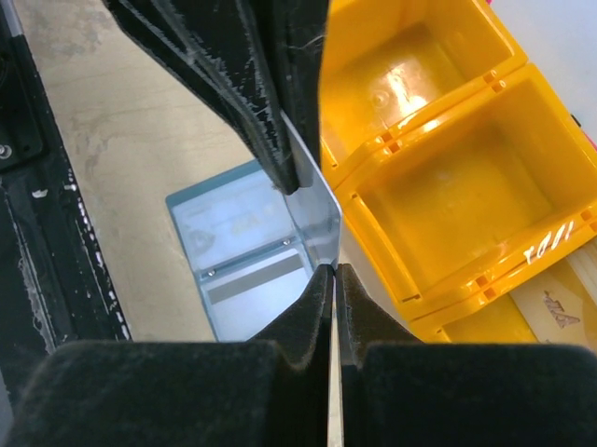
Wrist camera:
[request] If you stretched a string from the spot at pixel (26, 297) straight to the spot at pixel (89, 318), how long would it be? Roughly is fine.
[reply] That's roughly 6 cm.
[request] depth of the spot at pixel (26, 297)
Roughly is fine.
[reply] 38 cm from the camera.
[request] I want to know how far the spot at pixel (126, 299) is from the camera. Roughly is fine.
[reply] I'd say 38 cm.
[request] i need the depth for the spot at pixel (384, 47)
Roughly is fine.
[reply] Roughly 38 cm from the viewpoint.
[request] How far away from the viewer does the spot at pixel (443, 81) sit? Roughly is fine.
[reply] It's roughly 37 cm from the lens.
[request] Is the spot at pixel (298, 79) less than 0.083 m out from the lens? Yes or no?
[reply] No
